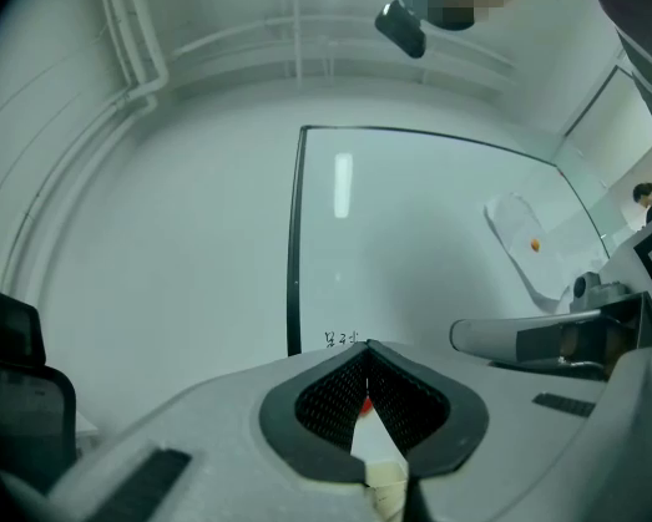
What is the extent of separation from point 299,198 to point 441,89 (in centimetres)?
242.8

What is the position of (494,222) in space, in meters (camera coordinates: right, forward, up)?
(0.369, 0.312, 0.084)

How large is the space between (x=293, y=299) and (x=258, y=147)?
0.400 meters

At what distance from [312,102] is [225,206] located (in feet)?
4.253

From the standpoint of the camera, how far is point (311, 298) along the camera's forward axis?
0.950 feet

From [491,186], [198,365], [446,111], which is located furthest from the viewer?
[446,111]

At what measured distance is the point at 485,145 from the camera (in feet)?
1.448

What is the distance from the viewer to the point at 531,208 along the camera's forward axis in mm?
326

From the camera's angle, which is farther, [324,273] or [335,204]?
[335,204]

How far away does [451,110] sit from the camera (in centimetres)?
112.8

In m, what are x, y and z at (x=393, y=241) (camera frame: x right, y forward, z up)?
(0.119, 0.318, 0.035)

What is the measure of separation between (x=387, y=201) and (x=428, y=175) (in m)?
0.148

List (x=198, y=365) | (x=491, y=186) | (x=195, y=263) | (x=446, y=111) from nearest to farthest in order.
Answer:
(x=198, y=365), (x=195, y=263), (x=491, y=186), (x=446, y=111)

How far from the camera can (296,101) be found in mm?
1156

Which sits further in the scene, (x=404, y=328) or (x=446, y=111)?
(x=446, y=111)

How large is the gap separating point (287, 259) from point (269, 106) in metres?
1.441

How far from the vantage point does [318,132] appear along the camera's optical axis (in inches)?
17.81

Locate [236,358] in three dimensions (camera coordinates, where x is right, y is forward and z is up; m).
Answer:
(-0.137, 0.262, -0.145)

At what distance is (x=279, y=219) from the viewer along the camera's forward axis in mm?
346

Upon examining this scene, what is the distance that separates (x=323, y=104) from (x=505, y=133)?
1.542m

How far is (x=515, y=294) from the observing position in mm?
258

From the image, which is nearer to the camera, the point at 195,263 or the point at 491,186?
the point at 195,263

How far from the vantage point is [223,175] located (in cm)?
40.8
